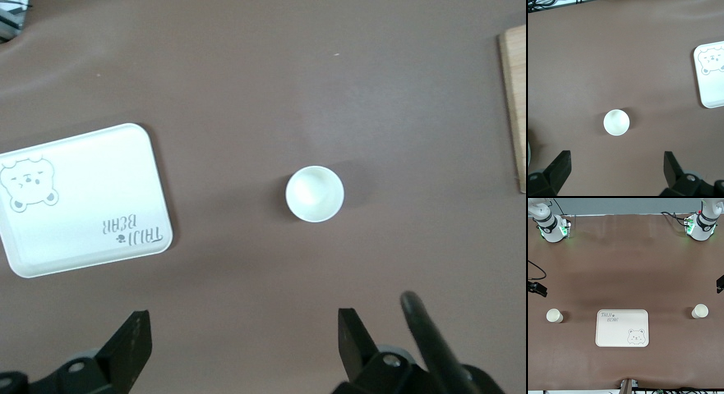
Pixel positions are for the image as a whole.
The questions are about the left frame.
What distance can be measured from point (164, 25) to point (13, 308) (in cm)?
57.7

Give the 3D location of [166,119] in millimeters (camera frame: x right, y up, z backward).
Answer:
(-160, 128, -517)

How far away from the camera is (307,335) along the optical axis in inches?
21.36

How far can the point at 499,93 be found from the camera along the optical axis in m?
0.468

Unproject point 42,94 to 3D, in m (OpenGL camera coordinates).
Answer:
(-0.374, 0.176, -0.530)

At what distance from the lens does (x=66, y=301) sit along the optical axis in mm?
575

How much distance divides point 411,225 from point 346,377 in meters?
0.284

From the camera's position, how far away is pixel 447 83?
47.4cm

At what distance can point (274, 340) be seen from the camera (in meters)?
0.549

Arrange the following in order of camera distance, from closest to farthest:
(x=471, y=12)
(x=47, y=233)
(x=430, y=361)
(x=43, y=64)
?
1. (x=430, y=361)
2. (x=471, y=12)
3. (x=43, y=64)
4. (x=47, y=233)

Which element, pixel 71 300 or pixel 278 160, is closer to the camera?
pixel 278 160

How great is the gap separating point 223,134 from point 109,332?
414 mm

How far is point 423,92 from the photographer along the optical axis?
1.569ft

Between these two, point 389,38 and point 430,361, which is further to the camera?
point 389,38

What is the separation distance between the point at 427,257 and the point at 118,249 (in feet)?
1.702

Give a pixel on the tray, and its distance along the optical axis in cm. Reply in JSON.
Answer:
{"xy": [141, 197], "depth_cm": 53.4}

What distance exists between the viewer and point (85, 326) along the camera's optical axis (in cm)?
57.8

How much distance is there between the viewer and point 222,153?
517 millimetres
